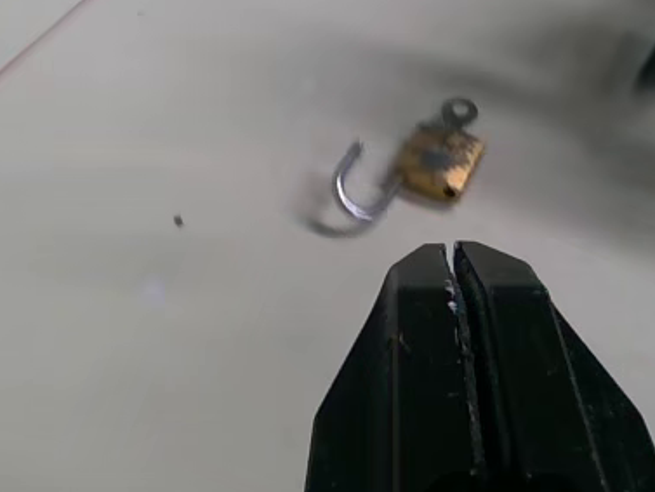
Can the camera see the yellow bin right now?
no

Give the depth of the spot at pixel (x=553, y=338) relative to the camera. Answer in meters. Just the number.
0.069

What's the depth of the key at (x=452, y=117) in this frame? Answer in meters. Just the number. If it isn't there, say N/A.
0.225

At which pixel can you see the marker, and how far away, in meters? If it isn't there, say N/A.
N/A

